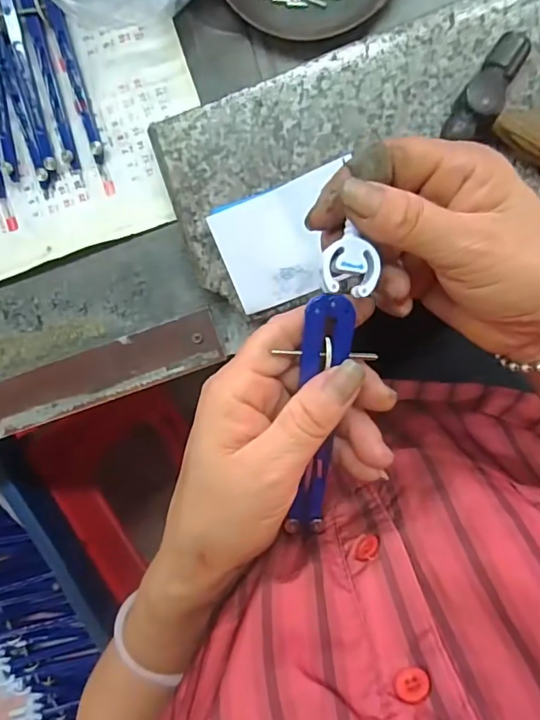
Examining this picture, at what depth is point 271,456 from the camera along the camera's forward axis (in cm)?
21.0

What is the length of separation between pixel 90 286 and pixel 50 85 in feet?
0.421

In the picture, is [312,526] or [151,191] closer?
[312,526]

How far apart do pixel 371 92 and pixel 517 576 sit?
0.257 meters

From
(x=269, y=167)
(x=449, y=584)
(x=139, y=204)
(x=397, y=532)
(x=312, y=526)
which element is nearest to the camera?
(x=449, y=584)

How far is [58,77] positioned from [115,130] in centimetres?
4.7

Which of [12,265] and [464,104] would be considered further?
[12,265]

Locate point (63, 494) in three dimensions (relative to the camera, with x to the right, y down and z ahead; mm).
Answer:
(-230, 149, 559)

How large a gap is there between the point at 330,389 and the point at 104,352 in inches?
7.52

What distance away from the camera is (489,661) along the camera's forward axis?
185 millimetres

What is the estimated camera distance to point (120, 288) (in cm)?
33.7

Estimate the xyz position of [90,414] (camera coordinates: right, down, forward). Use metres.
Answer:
(-0.207, 0.062, 0.579)

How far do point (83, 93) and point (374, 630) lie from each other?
338 mm

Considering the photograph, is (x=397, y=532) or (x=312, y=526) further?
(x=312, y=526)

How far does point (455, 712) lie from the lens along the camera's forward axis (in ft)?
0.558

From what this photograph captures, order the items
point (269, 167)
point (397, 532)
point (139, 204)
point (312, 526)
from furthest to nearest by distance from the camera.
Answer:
1. point (139, 204)
2. point (269, 167)
3. point (312, 526)
4. point (397, 532)

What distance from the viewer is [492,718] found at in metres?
0.171

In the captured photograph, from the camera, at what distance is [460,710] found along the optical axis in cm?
17.0

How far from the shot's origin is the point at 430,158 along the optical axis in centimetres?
20.8

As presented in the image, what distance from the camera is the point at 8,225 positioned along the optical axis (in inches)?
13.08

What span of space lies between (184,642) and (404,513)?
0.423ft

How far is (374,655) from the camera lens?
193mm

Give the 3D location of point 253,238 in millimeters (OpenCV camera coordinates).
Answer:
(-10, -72, 298)
